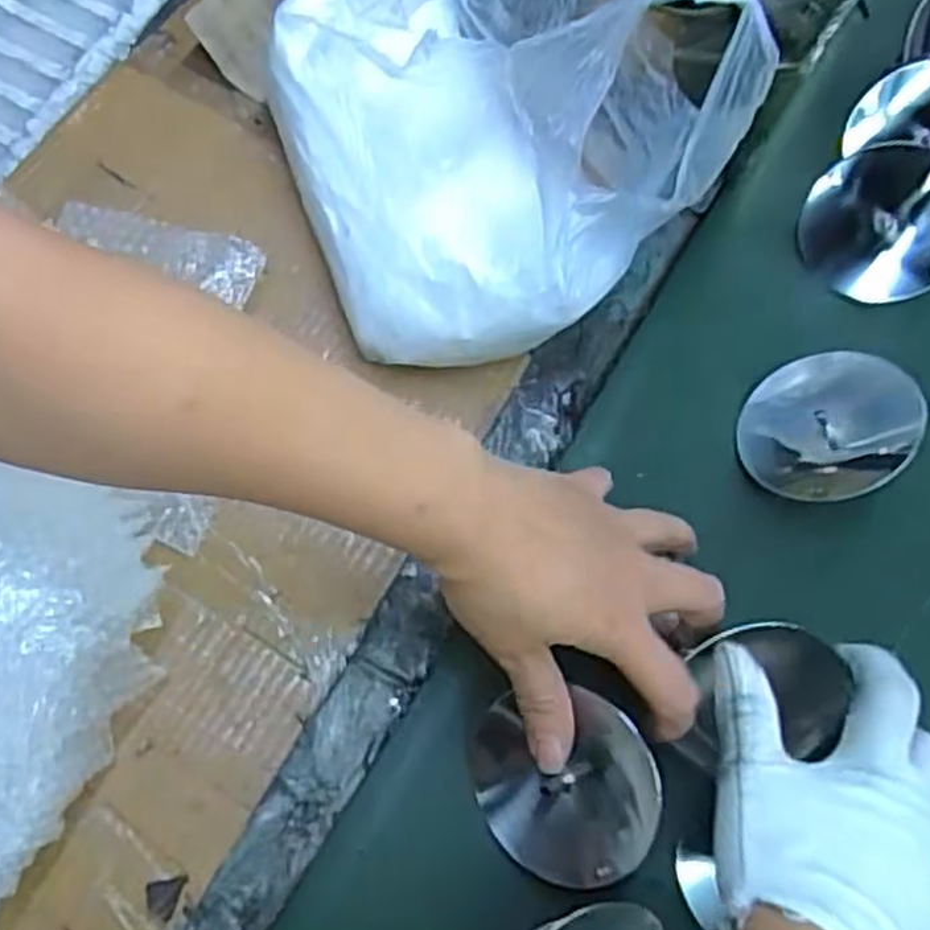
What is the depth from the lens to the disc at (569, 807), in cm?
40.0
